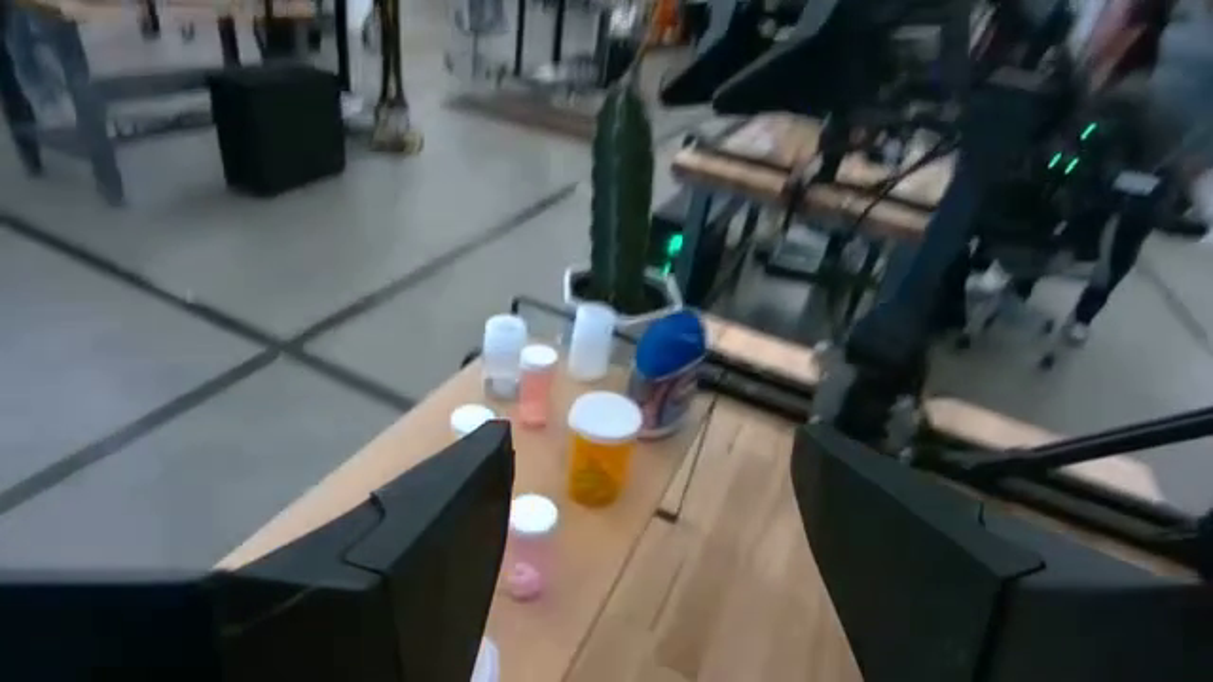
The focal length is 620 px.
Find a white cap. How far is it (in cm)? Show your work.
Pixel: (603, 413)
Edge pixels: (569, 417), (641, 417)
Apparent span = 641 − 569 = 72 px
Physical span ≈ 4.6 cm
Distance from the camera = focal length × physical span / apparent span = 620 × 4.6 / 72 = 39.6 cm
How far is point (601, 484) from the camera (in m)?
0.411
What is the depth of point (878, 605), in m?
0.080
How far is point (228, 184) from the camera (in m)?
3.200
